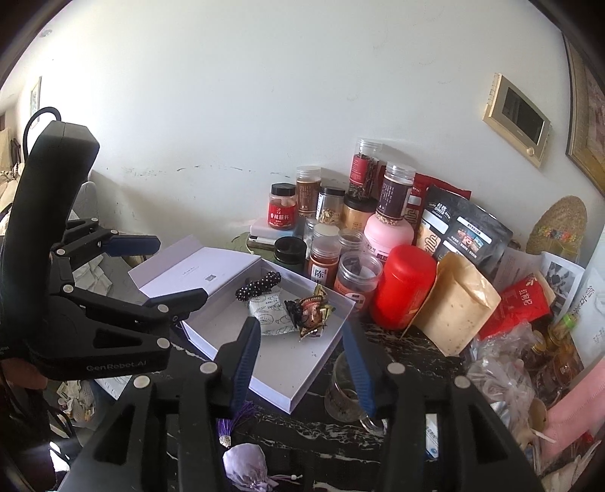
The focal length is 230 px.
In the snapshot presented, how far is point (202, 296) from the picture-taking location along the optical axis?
0.502ft

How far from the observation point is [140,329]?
0.306 feet

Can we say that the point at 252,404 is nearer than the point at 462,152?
Yes

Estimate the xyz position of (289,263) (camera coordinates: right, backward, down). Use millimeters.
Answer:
(-20, -496, 4)

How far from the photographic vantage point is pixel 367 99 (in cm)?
41.3

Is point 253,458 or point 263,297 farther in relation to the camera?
point 263,297

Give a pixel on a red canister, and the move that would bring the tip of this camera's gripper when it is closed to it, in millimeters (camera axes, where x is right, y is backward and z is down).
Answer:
(405, 286), offset (182, -242, 7)

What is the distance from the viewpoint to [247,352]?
0.09 m

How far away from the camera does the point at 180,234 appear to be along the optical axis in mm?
749

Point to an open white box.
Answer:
[303, 382]

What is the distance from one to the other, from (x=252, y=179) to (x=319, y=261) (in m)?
0.31

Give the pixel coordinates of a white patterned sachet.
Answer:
[269, 312]

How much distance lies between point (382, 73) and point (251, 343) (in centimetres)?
56.5

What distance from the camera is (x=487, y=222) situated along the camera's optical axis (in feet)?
0.97

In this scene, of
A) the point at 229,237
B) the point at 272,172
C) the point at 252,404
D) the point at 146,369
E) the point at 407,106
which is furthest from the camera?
the point at 229,237

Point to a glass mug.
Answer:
[346, 390]

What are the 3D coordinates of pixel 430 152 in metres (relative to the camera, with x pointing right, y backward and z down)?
(0.308, -0.438, -0.254)

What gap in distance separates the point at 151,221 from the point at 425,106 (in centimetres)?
95.2

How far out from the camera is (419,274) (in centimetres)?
35.5

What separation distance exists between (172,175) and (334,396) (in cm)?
73.2

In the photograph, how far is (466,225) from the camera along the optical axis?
33.8cm

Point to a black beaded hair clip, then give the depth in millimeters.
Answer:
(259, 284), 425 millimeters

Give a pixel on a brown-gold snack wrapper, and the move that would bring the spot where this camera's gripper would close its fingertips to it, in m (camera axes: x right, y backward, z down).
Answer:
(312, 309), offset (0.021, -0.258, 0.044)
